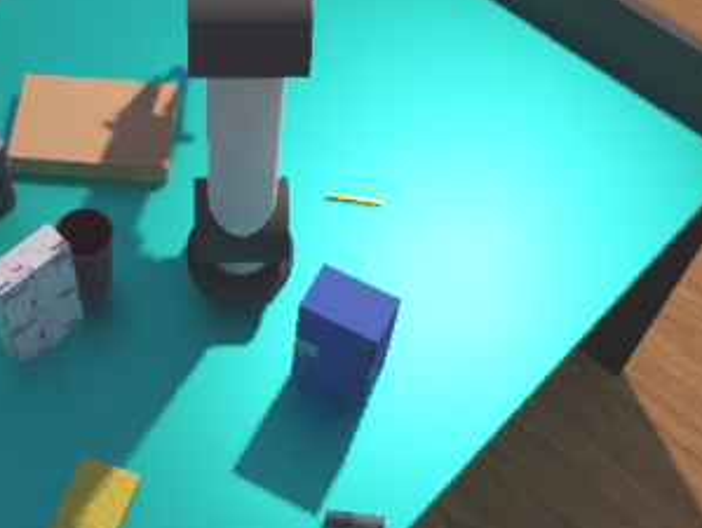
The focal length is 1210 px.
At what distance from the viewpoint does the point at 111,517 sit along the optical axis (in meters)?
1.308

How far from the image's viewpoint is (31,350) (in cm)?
140.1

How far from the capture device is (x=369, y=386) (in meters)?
1.401

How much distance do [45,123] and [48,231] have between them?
0.978 feet

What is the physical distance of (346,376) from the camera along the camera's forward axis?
138.7cm

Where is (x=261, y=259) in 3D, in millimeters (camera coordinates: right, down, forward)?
(-105, -5, 1423)

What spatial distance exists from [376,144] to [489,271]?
234 millimetres

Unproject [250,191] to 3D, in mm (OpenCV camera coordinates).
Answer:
(-108, -78, 1300)

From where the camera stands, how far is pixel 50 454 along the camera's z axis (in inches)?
53.72

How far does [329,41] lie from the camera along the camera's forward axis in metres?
1.716

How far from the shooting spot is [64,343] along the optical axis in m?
1.436

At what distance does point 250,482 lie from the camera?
137.2 cm
